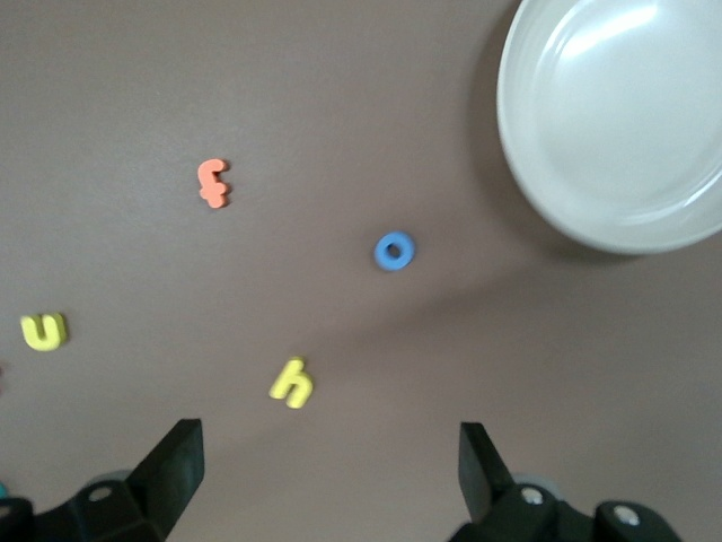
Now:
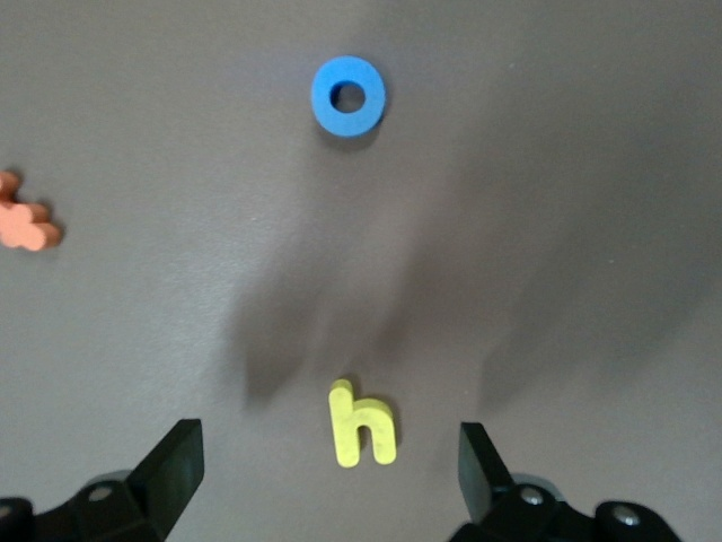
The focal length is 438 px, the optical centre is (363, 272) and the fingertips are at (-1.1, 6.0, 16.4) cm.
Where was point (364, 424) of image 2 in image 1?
[295, 383]
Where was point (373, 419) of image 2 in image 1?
[302, 384]
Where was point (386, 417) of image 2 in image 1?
[308, 386]
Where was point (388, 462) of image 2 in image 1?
[296, 407]
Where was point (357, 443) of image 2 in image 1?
[285, 390]
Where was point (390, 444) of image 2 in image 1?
[302, 399]
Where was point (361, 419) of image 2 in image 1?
[295, 380]
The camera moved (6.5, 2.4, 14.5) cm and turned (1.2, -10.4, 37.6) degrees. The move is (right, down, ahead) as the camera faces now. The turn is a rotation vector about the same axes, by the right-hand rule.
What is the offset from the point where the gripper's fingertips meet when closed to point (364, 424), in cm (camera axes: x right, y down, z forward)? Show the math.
In image 1: (295, 383)
Lens distortion: small
With the camera's turn undone = (295, 383) rotated by (-1.2, 10.4, -37.6) degrees = (455, 386)
Parallax in x = 455 - 364 = 91 px
Pixels from centre = 455 - 363 = 92 px
Depth = (focal length * move right - pixels from centre * move ahead) / parallax = (438 * 6.5 - 92 * 14.5) / 91 = (2847 - 1334) / 91 = 1513 / 91 = 16.6 cm
Right of the camera = (x - centre x) * depth / focal length = (364 - 363) * 16.6 / 438 = 0.0 cm
Down from the camera = (y - centre y) * depth / focal length = (424 - 272) * 16.6 / 438 = 5.8 cm
Offset = (right, down, depth) - fingertips = (0.0, 5.8, 16.6) - (-1.1, 6.0, 16.4) = (1.1, -0.2, 0.2) cm
Would the fingertips close on that exact spot? yes
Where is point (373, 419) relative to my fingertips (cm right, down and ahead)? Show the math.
In image 1: (302, 384)
Lens distortion: small
With the camera's turn undone = (302, 384) rotated by (-1.2, 10.4, -37.6) degrees = (461, 383)
Parallax in x = 461 - 373 = 88 px
Pixels from centre = 461 - 363 = 98 px
Depth = (focal length * move right - pixels from centre * move ahead) / parallax = (438 * 6.5 - 98 * 14.5) / 88 = (2847 - 1421) / 88 = 1426 / 88 = 16.2 cm
Right of the camera = (x - centre x) * depth / focal length = (373 - 363) * 16.2 / 438 = 0.4 cm
Down from the camera = (y - centre y) * depth / focal length = (419 - 272) * 16.2 / 438 = 5.4 cm
Offset = (right, down, depth) - fingertips = (0.4, 5.4, 16.2) - (-1.1, 6.0, 16.4) = (1.5, -0.6, -0.2) cm
Would the fingertips close on that exact spot? yes
